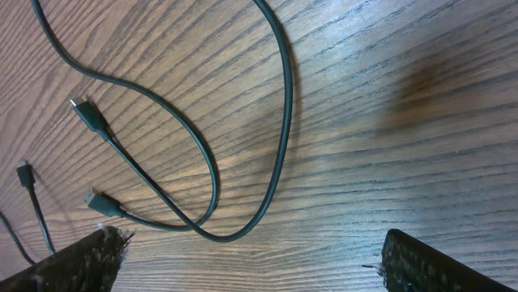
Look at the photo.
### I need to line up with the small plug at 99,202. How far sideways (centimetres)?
left: 14.6

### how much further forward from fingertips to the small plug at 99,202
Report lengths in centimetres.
12.4

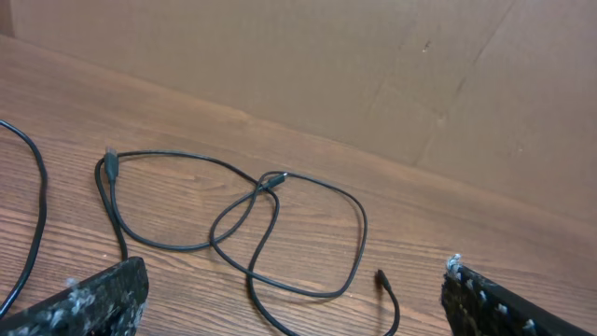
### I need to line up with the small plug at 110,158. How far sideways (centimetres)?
left: 20.5

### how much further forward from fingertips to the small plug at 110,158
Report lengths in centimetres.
22.7

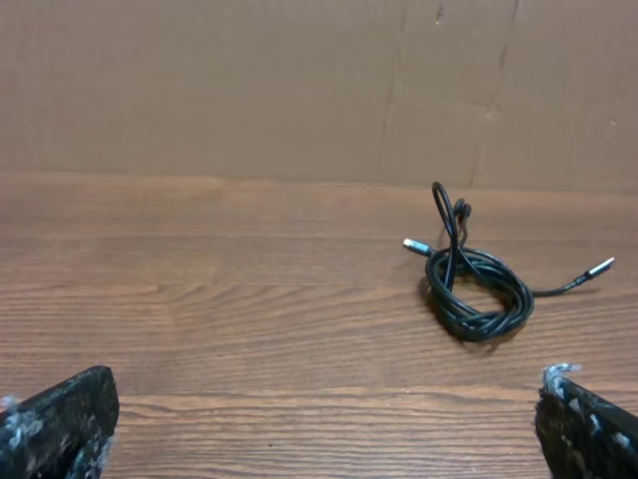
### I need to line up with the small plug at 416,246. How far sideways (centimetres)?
right: 9.1

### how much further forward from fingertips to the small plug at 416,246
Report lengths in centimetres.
35.5

